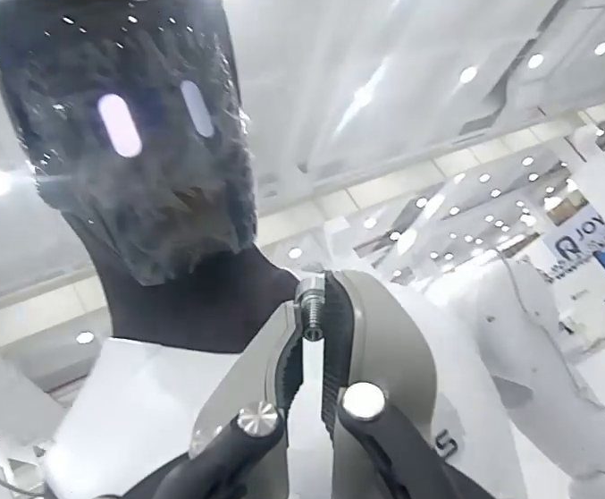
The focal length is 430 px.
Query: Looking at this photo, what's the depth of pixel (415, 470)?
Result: About 7.2 cm
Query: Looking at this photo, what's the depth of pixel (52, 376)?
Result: About 467.3 cm
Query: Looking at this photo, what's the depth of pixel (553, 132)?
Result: About 626.0 cm
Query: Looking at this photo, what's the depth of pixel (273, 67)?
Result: About 426.8 cm
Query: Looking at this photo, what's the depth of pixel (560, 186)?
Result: About 639.8 cm
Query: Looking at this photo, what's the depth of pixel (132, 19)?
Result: About 26.4 cm
